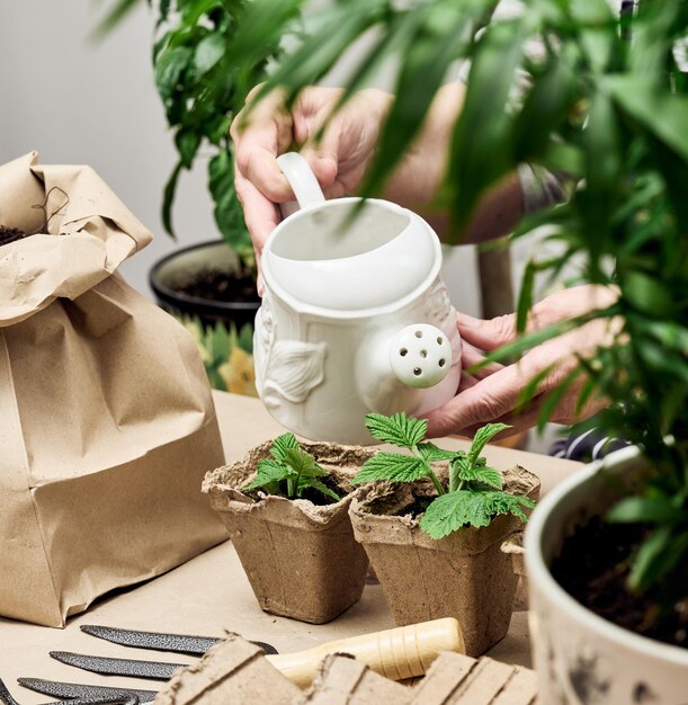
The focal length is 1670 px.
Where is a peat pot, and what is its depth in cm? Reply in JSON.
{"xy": [441, 563], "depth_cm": 71.3}
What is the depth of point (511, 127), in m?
0.45
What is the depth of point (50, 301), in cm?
78.7
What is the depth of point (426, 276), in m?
0.74
